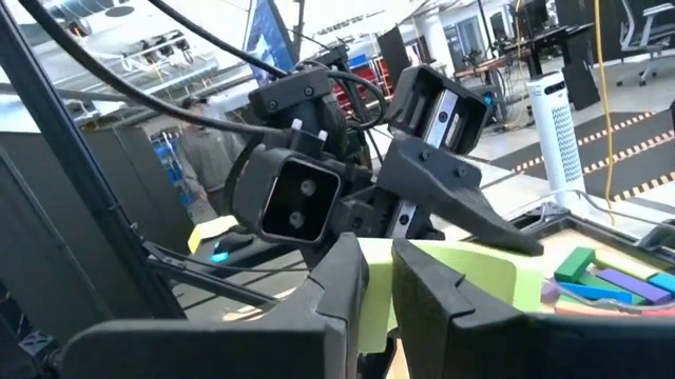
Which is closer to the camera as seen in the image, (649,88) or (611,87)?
(649,88)

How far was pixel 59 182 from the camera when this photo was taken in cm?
207.2

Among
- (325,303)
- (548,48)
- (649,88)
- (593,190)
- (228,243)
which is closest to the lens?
(325,303)

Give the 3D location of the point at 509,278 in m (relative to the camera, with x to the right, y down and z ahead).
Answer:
(0.053, 0.028, 0.109)

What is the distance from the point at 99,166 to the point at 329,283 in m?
0.573

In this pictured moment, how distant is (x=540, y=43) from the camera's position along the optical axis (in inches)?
183.79

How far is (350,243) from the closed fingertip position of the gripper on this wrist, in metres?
0.014

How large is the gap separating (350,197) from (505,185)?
10.405 feet

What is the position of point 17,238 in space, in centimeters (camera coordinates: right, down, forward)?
(-166.4, 23.3, 171.4)

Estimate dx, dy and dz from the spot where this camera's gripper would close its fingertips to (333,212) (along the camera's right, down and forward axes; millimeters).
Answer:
(-18, -7, 101)

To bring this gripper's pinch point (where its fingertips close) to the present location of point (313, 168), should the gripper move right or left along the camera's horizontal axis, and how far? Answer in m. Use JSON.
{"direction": "left", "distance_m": 0.029}

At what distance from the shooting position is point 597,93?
14.850ft

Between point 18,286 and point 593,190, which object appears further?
point 593,190

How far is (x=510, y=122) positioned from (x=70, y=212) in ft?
16.398

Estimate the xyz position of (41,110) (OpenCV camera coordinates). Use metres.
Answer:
(-0.418, -0.114, 0.464)

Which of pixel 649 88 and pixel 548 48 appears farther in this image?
pixel 548 48

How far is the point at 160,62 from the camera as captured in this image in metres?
4.870

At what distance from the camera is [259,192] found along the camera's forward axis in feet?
0.614

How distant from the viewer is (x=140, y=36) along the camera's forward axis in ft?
15.562

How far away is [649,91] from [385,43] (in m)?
3.321

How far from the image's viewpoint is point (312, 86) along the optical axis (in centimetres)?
24.2

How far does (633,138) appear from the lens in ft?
9.990

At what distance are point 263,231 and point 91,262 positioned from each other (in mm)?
2389

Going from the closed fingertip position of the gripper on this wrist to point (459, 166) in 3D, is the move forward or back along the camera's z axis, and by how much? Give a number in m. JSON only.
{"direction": "forward", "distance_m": 0.075}

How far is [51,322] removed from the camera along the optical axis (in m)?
1.702

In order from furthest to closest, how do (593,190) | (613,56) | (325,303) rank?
(613,56), (593,190), (325,303)

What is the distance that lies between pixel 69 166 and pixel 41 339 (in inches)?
13.85
